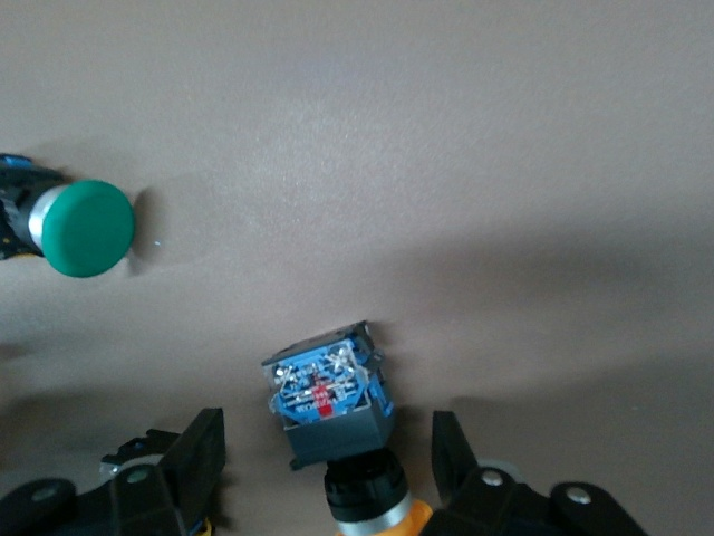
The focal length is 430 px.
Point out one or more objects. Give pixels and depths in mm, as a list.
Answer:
- yellow button [331, 405]: 144 mm
- green button [81, 229]: 158 mm

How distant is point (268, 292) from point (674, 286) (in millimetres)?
145

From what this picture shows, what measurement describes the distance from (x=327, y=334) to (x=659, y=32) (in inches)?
5.92

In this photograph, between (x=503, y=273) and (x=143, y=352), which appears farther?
(x=143, y=352)

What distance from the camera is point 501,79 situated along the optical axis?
0.482 ft

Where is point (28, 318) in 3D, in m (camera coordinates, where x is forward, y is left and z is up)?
(0.199, 0.154, -0.023)

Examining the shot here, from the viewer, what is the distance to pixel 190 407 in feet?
0.616

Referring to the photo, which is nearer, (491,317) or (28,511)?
(28,511)

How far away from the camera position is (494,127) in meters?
0.149

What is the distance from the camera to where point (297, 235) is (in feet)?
0.556

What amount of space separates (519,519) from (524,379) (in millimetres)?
62

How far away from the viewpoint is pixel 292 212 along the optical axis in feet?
0.554

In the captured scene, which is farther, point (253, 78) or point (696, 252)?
point (253, 78)

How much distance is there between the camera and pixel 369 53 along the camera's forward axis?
0.512 ft

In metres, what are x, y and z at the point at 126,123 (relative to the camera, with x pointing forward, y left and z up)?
(0.180, 0.098, 0.062)

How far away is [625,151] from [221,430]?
0.549ft

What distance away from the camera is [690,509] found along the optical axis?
0.149 metres

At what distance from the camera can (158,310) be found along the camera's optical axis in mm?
186
